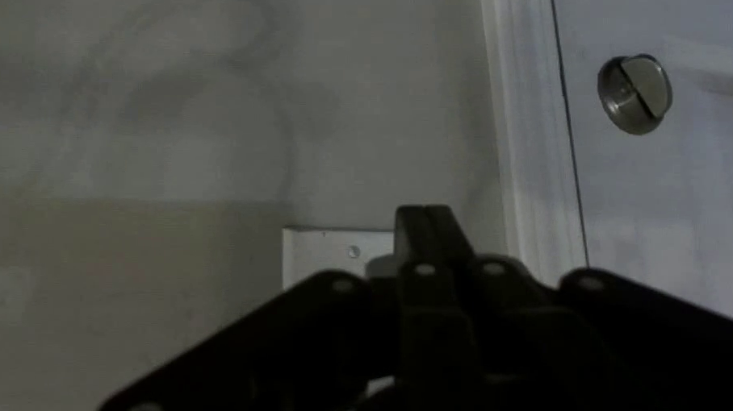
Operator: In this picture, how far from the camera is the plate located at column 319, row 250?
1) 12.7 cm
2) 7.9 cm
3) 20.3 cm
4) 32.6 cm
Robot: 4
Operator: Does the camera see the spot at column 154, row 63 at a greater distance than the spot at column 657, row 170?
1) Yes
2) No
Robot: 2
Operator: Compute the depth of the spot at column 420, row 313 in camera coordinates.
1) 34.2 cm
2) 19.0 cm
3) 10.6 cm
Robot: 3
